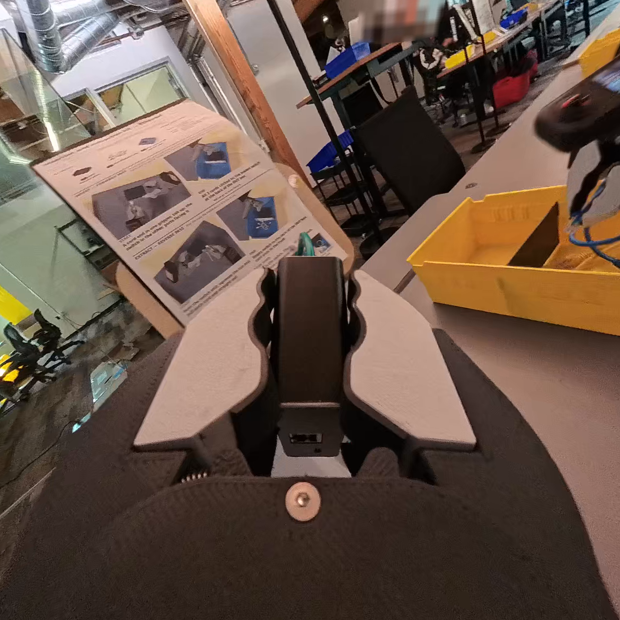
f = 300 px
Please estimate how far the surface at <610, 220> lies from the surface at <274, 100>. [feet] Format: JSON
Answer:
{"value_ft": 18.2}
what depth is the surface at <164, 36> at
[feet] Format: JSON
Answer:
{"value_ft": 10.7}
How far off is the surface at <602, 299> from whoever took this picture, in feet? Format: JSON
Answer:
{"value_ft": 1.1}
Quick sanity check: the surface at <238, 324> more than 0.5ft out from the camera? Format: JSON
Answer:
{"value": false}
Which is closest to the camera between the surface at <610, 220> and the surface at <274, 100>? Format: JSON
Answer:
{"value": "surface at <610, 220>"}
